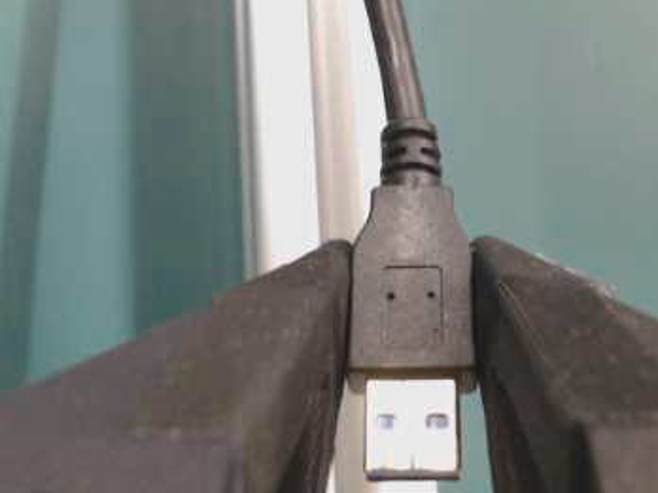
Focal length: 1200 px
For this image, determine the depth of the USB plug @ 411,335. roughly 13.1 centimeters
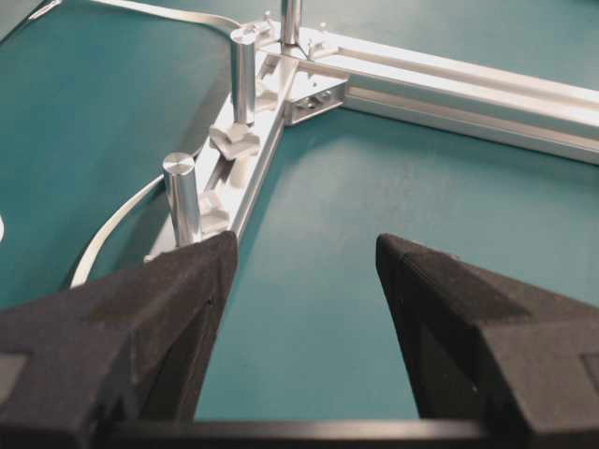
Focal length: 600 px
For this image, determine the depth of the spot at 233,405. roughly 25.1 centimeters
